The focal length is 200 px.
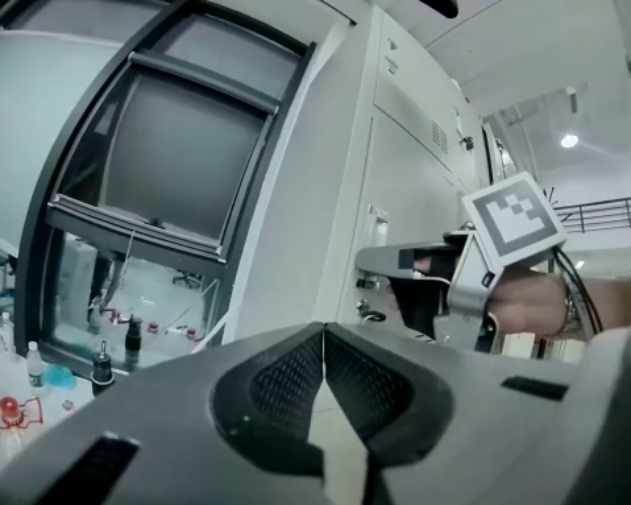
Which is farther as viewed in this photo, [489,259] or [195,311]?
[195,311]

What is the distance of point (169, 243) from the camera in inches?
27.48

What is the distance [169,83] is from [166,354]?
1.58 metres

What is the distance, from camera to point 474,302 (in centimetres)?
11.2

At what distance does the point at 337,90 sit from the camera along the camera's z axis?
33.0 cm

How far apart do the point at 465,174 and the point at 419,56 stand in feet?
1.19

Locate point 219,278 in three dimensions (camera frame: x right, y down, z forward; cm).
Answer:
(-40.2, 11.7, 79.3)

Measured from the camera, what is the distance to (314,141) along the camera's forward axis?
0.37 metres

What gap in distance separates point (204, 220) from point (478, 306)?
3.487ft

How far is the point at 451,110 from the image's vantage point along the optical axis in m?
0.41

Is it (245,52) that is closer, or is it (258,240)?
(258,240)

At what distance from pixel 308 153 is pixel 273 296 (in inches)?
11.27

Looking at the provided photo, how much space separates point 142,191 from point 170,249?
38.7 centimetres

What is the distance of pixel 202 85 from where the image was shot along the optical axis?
69.7 cm

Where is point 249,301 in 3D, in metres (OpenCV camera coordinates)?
(-0.166, 0.126, 0.491)

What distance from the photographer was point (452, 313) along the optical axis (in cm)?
13.6

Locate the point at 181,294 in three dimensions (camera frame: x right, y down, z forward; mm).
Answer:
(-835, 281, 1111)

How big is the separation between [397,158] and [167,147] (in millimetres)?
1038

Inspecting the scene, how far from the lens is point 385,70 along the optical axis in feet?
0.92

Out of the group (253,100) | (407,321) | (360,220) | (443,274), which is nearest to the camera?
(443,274)

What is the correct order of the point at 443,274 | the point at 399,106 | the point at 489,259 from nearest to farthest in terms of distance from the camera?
the point at 489,259 → the point at 443,274 → the point at 399,106

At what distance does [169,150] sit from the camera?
0.76 meters
